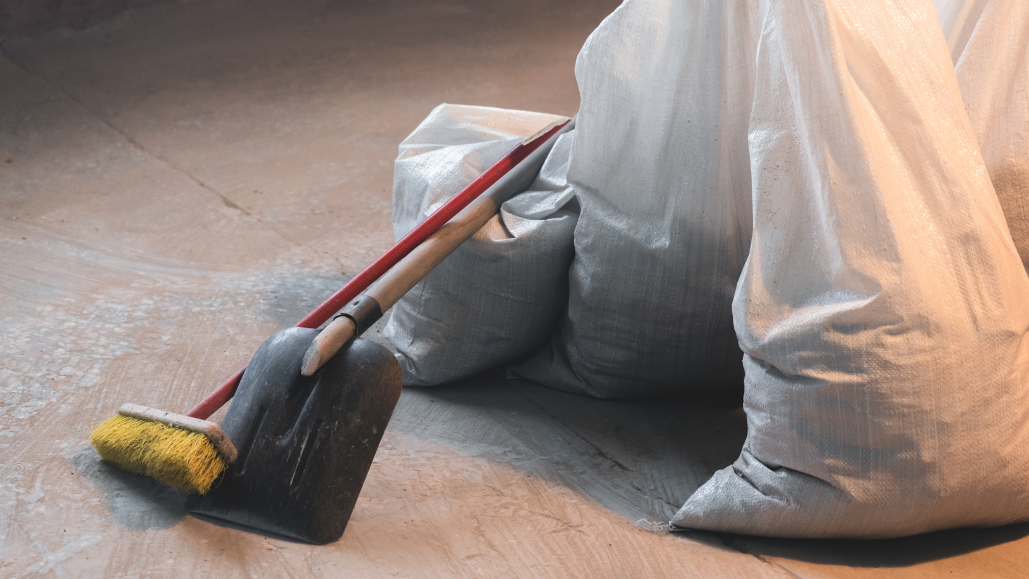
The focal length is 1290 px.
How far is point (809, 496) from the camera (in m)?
2.279
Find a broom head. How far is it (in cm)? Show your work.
Pixel: (165, 446)
Opposite edges: (93, 430), (231, 462)
Size in pixels = √((231 - 93)² + (462 - 430)²) = 142 px
Real size ≈ 25.1 cm
Depth = focal length · real size / size in pixels = 1290 · 25.1 / 142 = 228.0 cm
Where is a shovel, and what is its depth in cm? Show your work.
Pixel: (331, 397)
Opposite edges: (239, 524), (569, 122)
Size in pixels = √((569 - 239)² + (524 - 122)²) = 520 px
Real size ≈ 94.7 cm
Depth = focal length · real size / size in pixels = 1290 · 94.7 / 520 = 234.9 cm
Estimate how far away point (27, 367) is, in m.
2.787
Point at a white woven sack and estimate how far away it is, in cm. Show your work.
Pixel: (490, 263)
Opposite edges: (467, 376), (492, 108)
Size in pixels = √((492 - 467)² + (376 - 108)²) = 269 px
Real size ≈ 59.9 cm
Depth = focal length · real size / size in pixels = 1290 · 59.9 / 269 = 287.3 cm
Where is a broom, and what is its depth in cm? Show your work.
Pixel: (205, 440)
Opposite edges: (127, 469), (567, 120)
Size in pixels = √((567 - 127)² + (469 - 120)²) = 562 px
Real size ≈ 101.7 cm
Depth = focal length · real size / size in pixels = 1290 · 101.7 / 562 = 233.4 cm
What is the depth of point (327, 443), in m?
2.313
